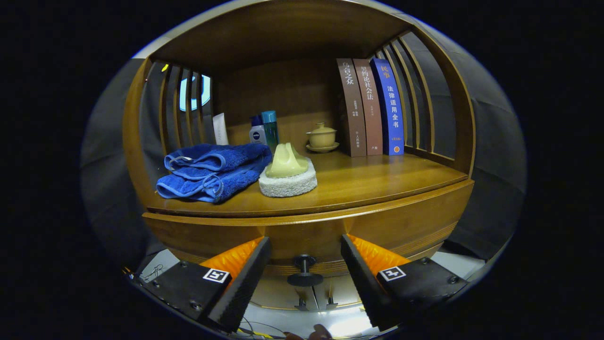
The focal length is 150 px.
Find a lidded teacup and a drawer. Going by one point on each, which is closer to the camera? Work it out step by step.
Lidded teacup: pixel (322, 137), depth ~ 36.5 cm
Drawer: pixel (377, 226), depth ~ 12.9 cm
Depths: 12.9 < 36.5
Answer: drawer
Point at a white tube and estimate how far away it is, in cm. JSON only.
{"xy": [220, 128], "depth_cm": 36.5}
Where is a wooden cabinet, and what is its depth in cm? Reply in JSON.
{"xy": [308, 205], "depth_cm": 14.8}
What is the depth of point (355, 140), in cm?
30.7
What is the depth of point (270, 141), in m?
0.394
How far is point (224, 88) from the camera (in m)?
0.385
